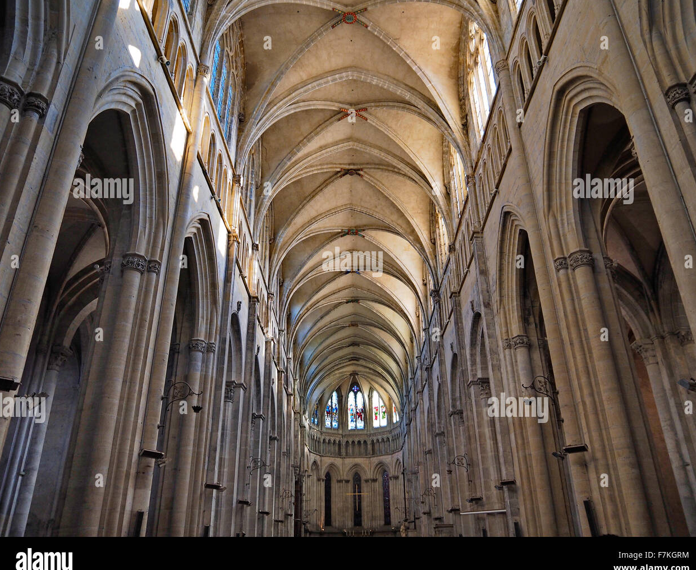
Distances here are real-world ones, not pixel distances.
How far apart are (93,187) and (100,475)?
19.5ft

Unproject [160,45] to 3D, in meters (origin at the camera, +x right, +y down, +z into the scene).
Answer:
(-4.13, -5.30, 11.92)

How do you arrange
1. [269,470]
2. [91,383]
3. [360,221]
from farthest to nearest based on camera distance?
[360,221]
[269,470]
[91,383]

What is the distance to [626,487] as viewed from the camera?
8.81 metres

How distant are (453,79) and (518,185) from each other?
30.8 ft

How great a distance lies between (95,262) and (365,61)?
12772mm

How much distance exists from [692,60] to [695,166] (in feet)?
5.06

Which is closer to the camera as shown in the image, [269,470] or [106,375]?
[106,375]

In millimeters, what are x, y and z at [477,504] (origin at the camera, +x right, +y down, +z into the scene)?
(4889, 8248, 20074)

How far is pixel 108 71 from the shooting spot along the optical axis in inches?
355

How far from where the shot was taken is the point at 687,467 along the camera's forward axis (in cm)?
1499

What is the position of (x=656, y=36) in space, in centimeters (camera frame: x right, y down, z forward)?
(443, -356, 768)

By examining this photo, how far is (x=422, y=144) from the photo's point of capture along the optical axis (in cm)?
2494

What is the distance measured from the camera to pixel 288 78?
21485 mm

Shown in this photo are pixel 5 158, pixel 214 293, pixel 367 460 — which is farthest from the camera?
pixel 367 460

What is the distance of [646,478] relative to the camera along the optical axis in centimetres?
880

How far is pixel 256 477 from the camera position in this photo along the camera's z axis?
2304 centimetres

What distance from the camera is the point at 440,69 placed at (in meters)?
20.8

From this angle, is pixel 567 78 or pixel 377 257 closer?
pixel 567 78

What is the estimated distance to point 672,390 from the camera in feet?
53.8

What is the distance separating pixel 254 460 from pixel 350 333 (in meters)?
25.2

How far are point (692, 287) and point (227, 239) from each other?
46.5ft

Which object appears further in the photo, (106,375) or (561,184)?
(561,184)
